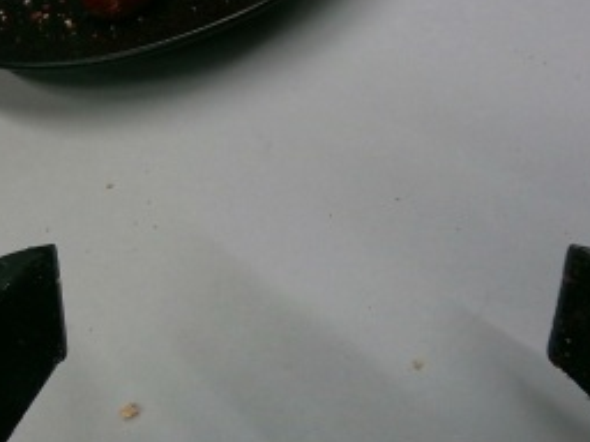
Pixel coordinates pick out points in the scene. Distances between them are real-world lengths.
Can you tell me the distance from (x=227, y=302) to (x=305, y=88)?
3.16 inches

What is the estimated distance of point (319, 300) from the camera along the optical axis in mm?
129

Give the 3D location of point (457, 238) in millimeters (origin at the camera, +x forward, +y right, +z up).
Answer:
(133, 42, -4)

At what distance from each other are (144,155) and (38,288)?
9.1 cm

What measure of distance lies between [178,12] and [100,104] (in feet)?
0.145

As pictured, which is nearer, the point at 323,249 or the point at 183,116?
the point at 323,249

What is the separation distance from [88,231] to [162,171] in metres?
0.030

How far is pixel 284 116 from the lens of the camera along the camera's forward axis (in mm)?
165

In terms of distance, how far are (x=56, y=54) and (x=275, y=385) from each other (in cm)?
13.2

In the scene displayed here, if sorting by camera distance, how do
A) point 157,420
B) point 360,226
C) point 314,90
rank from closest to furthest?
point 157,420 < point 360,226 < point 314,90

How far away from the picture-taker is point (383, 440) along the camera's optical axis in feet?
0.358

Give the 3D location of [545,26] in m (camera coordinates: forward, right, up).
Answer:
(0.171, 0.083, 0.065)

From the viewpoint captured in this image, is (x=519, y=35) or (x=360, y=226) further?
(x=519, y=35)

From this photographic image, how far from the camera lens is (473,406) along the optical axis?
0.111 metres

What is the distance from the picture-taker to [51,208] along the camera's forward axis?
15.6cm

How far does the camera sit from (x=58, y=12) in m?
0.197

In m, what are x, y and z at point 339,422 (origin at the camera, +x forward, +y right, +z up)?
(0.112, 0.010, -0.045)

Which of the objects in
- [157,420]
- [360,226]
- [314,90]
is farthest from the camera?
[314,90]

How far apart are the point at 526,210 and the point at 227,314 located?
83 mm

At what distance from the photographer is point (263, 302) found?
13.0 centimetres

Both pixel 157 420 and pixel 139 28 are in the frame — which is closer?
pixel 157 420

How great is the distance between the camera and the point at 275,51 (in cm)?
18.3

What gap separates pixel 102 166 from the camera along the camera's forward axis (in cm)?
16.3
